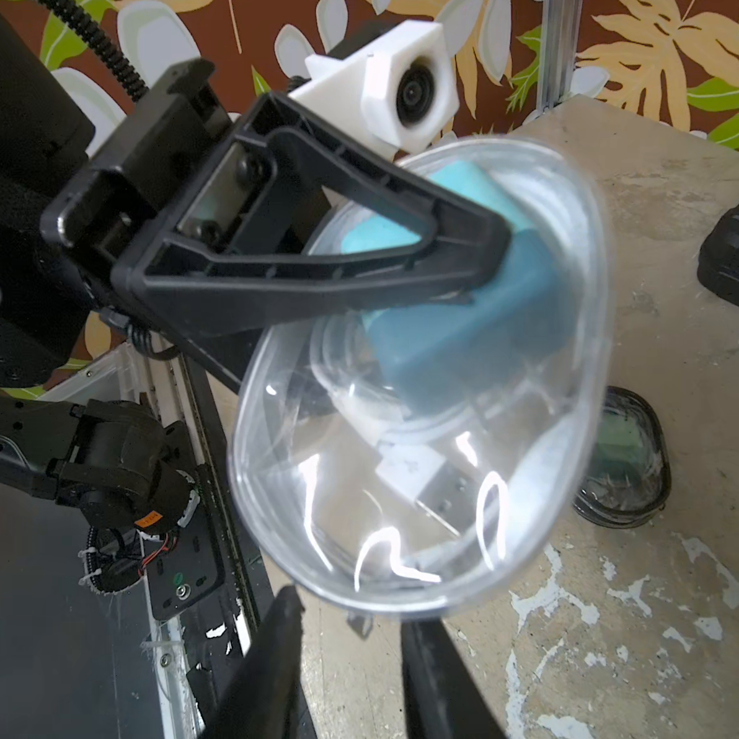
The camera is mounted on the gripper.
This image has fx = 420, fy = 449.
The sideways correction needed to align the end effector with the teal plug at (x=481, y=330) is 1.0 in right.
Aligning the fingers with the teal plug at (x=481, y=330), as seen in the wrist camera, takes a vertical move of 2.3 in up.
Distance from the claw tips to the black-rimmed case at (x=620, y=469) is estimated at 12.4 in.
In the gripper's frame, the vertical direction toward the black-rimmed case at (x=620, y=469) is down.
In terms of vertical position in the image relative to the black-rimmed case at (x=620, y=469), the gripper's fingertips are further down.
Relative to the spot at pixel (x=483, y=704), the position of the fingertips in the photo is higher.
